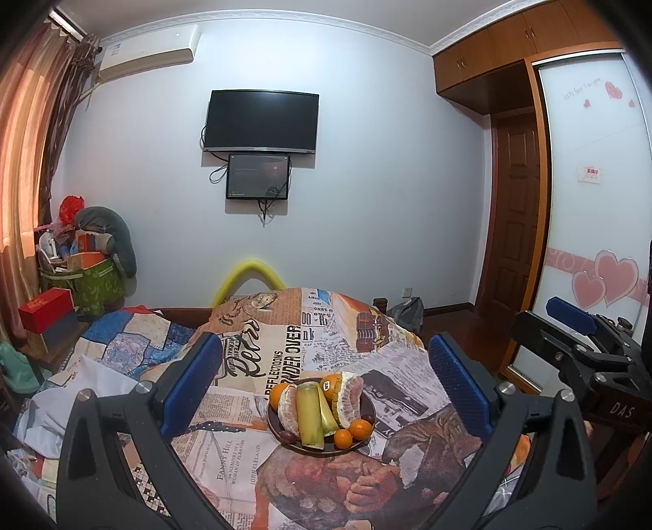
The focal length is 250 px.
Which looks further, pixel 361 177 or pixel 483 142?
pixel 483 142

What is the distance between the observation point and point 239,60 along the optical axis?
1.257 m

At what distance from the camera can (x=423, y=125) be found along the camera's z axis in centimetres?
173.8

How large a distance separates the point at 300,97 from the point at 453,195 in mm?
1500

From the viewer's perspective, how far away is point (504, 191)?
71.39 inches

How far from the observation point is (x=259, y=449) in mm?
301

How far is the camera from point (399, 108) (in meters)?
1.654

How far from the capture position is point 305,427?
32.2cm

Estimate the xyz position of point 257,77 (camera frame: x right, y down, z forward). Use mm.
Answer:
(-481, -1281, 1333)

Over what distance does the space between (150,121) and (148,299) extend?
1275 mm

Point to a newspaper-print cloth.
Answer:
(261, 358)

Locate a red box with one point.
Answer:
[45,308]

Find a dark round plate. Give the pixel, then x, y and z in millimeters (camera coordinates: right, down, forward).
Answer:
[368,401], at (81, 265, 425)

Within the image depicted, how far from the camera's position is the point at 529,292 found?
3.526 feet

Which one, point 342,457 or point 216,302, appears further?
point 216,302

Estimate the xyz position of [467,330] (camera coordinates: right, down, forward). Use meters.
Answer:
(1.263, 0.598, 1.944)

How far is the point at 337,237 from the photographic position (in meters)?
1.770

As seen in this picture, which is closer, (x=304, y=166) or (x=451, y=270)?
(x=304, y=166)

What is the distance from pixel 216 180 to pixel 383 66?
5.162 feet

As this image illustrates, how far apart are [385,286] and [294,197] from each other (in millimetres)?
1001
